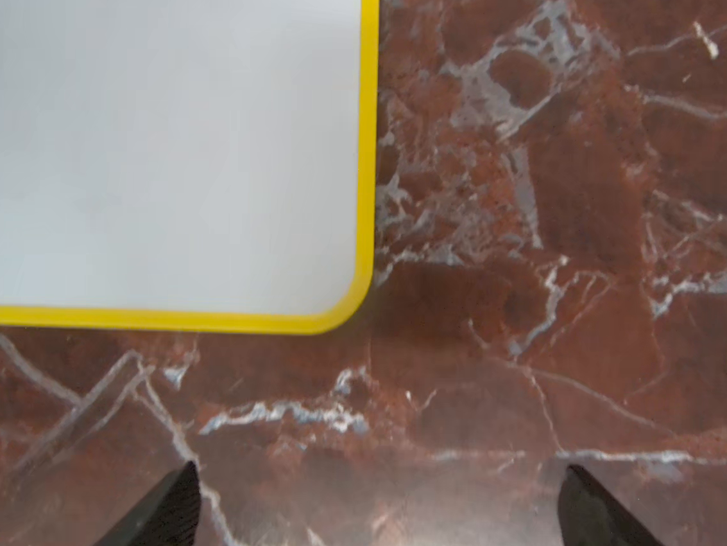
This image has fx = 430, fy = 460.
lateral correction for the whiteboard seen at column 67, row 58 = left
TCP to the whiteboard along tool axis (cm) = 8.9
